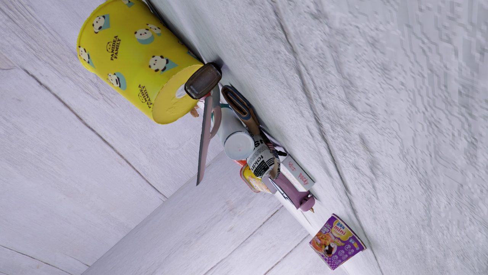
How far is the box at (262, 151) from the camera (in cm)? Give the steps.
Edge pixels: (252, 136), (278, 175)
Actual size parallel to the image plane ≈ 10.9 cm
Apparent size = sqrt((278 - 252)^2 + (175 - 136)^2) = 47 px
Focal length ≈ 350 px
Distance from the camera = focal length * actual size / apparent size = 350 * 10.9 / 47 = 81.2 cm
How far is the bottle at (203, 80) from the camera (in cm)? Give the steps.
Edge pixels: (218, 65), (188, 95)
Actual size parallel to the image plane ≈ 8.6 cm
Apparent size = sqrt((218 - 188)^2 + (95 - 65)^2) = 42 px
Distance from the camera = focal length * actual size / apparent size = 350 * 8.6 / 42 = 71.7 cm
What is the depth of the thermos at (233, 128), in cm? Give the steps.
Edge pixels: (220, 104), (254, 148)
Actual size parallel to the image plane ≈ 13.3 cm
Apparent size = sqrt((254 - 220)^2 + (148 - 104)^2) = 56 px
Distance from the camera = focal length * actual size / apparent size = 350 * 13.3 / 56 = 83.1 cm
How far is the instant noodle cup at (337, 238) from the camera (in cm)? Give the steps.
Edge pixels: (332, 213), (365, 249)
Actual size parallel to the image plane ≈ 11.8 cm
Apparent size = sqrt((365 - 332)^2 + (249 - 213)^2) = 49 px
Distance from the camera = focal length * actual size / apparent size = 350 * 11.8 / 49 = 84.3 cm
